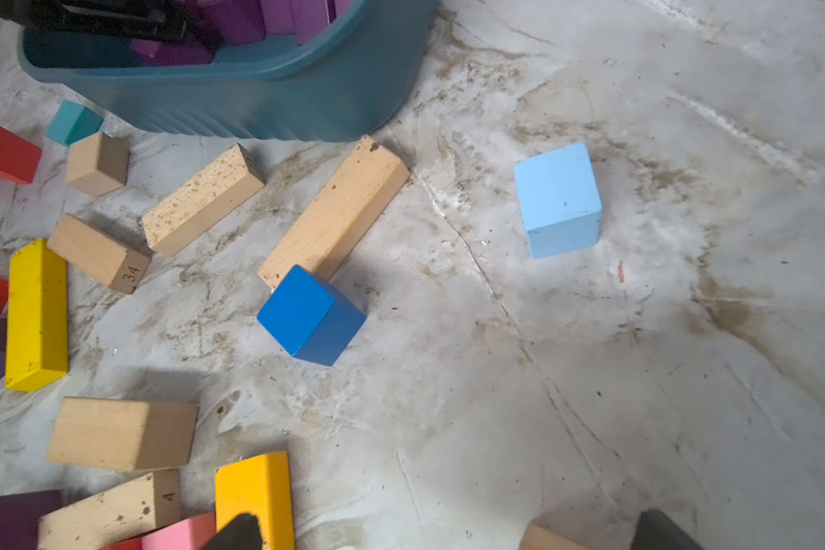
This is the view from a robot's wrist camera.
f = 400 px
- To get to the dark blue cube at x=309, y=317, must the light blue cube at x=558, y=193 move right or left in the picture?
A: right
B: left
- B: left
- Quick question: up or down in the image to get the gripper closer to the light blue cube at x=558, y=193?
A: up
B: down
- A: up
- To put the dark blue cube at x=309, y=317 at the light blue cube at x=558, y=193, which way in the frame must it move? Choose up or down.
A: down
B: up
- B: up
